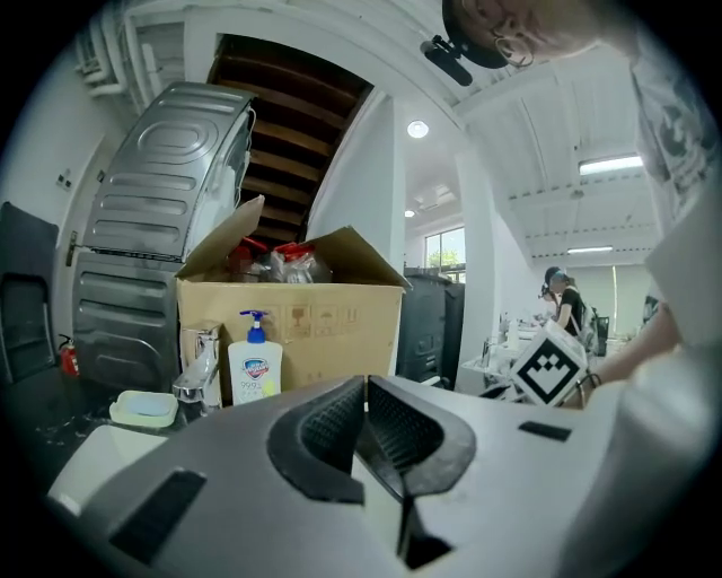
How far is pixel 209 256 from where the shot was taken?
340 mm

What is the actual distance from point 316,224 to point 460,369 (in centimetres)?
198.4

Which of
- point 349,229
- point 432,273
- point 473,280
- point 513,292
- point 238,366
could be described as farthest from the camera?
point 513,292

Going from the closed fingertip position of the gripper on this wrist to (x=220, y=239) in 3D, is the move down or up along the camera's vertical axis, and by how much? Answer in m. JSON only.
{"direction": "up", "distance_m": 0.166}

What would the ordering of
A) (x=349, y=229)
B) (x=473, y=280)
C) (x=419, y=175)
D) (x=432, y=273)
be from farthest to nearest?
(x=419, y=175), (x=473, y=280), (x=432, y=273), (x=349, y=229)

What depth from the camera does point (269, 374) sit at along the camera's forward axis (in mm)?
246

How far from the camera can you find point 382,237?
2.761ft

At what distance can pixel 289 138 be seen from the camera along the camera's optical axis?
1116 millimetres

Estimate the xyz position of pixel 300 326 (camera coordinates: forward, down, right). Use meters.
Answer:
(0.331, 0.077, -0.127)

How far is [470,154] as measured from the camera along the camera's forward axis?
1.187m

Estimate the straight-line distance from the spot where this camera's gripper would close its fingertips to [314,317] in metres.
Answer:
0.258

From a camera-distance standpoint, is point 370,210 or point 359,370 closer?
point 359,370

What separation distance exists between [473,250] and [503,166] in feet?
5.116

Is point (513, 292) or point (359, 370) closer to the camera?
point (359, 370)

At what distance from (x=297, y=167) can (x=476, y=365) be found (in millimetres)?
2111

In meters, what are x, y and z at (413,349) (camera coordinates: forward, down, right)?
(1.004, 0.377, 0.315)

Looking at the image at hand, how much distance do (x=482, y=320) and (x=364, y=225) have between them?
108.4 cm

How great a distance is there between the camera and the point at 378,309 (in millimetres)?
429

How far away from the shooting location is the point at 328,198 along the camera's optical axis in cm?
167.7

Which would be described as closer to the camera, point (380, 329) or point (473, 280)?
point (380, 329)

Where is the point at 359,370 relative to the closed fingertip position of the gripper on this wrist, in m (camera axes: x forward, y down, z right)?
(0.317, 0.165, -0.017)

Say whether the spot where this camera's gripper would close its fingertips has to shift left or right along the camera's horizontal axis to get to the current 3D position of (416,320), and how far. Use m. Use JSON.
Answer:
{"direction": "right", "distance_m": 0.330}

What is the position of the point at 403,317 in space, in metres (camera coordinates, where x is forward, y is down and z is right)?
(1.013, 0.176, 0.247)

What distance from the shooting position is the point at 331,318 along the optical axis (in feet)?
1.192

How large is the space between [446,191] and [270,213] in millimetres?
4137

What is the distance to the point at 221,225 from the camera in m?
0.252
